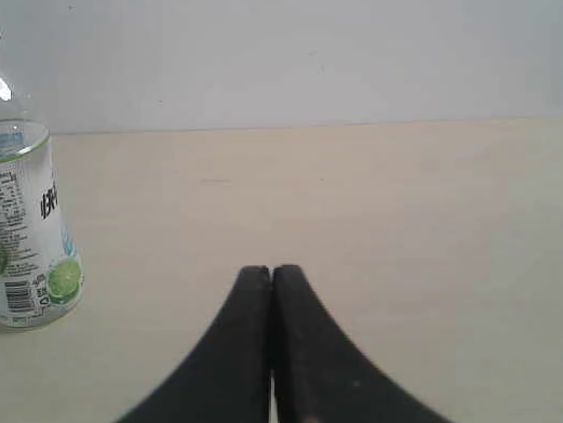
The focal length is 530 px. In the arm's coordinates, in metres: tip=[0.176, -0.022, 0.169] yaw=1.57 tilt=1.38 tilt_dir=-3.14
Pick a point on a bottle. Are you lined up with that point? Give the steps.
Bottle: pixel (8, 190)
Going straight down, the gripper lands: below the picture
Error right in the picture ≈ -0.158 m
Error up in the picture ≈ 0.189 m
Picture right, in the arm's axes = (cos(yaw), sin(yaw)) = (cos(1.57), sin(1.57)) = (0.001, 1.000)
Picture up, in the arm's axes = (-sin(yaw), cos(yaw)) = (-1.000, 0.001)
Move = error right × picture right + error up × picture up = -0.158 × (0.001, 1.000) + 0.189 × (-1.000, 0.001) = (-0.189, -0.158) m
Goal = tip + move = (0.176, -0.022) + (-0.189, -0.158) = (-0.013, -0.180) m
Distance to move = √((-0.189)² + (-0.158)²) = 0.246 m
Lined up (within 0.02 m)? 0.246 ≥ 0.02, so no
